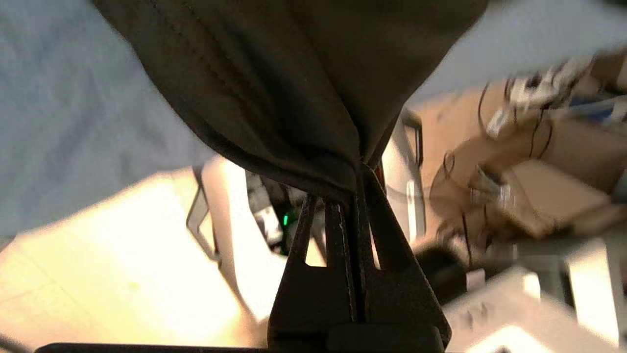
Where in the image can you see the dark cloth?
(294,73)

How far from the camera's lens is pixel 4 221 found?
21.1cm

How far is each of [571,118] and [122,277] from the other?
1714mm

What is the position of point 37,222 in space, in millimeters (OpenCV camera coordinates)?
(-195, 29, 222)

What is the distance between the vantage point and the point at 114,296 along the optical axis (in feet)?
3.10

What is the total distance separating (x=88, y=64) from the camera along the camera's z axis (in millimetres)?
171

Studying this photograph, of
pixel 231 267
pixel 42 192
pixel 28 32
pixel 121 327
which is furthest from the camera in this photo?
pixel 121 327

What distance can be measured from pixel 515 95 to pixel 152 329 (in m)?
1.54

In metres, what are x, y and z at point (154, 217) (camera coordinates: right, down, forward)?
(-0.439, 0.099, 0.870)

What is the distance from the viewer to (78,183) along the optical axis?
0.21m

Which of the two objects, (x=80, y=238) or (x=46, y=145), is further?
(x=80, y=238)

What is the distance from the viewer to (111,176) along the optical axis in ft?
0.71

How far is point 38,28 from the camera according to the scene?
15.8cm

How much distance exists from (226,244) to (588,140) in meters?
1.38

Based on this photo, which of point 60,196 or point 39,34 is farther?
point 60,196

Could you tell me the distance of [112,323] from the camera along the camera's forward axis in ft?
3.26

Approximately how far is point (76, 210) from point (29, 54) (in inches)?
4.33

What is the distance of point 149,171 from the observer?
0.23m
